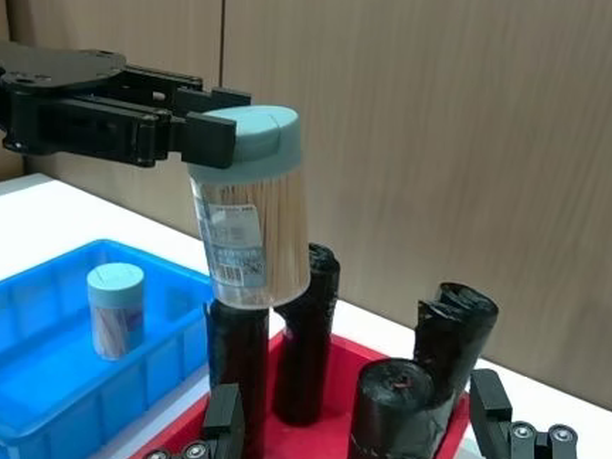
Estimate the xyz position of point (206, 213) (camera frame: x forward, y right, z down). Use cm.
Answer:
(23.7, -4.1, -0.7)

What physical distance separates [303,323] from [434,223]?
21.9 cm

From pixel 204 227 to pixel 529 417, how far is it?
43.4cm

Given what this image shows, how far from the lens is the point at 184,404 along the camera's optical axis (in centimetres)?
50.8

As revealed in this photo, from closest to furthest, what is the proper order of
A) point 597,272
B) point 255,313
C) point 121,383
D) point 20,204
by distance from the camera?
1. point 255,313
2. point 121,383
3. point 597,272
4. point 20,204

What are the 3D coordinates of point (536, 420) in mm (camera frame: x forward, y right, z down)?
(532, 225, 186)

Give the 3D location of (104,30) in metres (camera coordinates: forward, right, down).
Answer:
(0.772, -0.275, -0.272)

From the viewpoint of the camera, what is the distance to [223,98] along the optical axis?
0.26m

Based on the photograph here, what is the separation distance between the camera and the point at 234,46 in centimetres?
66.6

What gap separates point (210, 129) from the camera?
209mm

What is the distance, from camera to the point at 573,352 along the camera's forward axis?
1.823 ft

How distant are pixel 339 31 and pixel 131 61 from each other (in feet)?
1.06

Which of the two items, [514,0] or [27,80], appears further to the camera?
[514,0]

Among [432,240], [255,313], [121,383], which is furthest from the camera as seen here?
[432,240]

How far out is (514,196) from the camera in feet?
1.77

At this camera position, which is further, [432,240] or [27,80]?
[432,240]

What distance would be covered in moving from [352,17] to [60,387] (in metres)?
0.45

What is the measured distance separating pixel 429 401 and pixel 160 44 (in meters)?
0.60

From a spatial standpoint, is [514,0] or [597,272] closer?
[514,0]

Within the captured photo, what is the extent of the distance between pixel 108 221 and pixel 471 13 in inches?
22.67

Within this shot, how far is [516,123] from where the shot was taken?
1.695ft

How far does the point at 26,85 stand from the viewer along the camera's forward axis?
0.19m

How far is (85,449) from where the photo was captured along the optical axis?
437 millimetres
